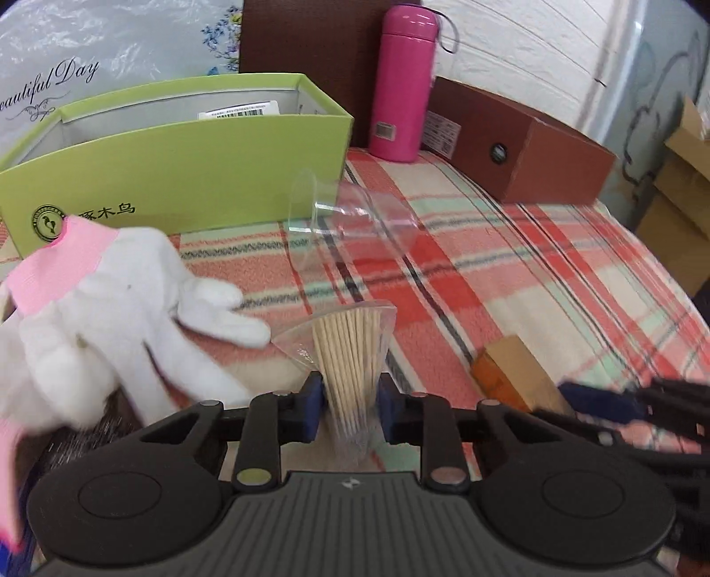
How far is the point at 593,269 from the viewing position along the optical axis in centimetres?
30.8

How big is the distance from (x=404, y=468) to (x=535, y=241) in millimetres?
281

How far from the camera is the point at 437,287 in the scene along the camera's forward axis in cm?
23.4

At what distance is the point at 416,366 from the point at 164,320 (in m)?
0.139

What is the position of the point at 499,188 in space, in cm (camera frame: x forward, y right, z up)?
(33.3, 17.0, 12.7)

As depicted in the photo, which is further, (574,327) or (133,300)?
(574,327)

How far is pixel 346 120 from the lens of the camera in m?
0.201

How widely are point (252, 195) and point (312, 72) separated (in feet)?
0.665

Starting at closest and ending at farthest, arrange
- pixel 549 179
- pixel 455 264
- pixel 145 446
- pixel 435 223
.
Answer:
pixel 145 446 < pixel 455 264 < pixel 435 223 < pixel 549 179

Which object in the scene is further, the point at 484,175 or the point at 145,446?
the point at 484,175

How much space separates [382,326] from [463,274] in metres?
0.117

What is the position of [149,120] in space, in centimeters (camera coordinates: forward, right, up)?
(26.0, -21.0, 18.7)

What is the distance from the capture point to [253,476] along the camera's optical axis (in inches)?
2.36

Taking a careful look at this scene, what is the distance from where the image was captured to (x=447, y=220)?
0.965ft

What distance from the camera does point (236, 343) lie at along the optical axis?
0.553ft

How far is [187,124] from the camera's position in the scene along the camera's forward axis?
0.532 feet

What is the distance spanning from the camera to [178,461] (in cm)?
6.0

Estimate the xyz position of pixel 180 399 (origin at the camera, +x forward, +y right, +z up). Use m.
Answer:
(0.140, -0.083, -0.048)

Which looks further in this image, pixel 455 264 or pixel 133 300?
pixel 455 264

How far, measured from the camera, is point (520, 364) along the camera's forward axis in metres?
0.166

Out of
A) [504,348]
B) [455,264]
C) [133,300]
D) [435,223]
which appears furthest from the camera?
[435,223]

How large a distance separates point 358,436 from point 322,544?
0.303 feet

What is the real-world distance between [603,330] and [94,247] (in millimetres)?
396
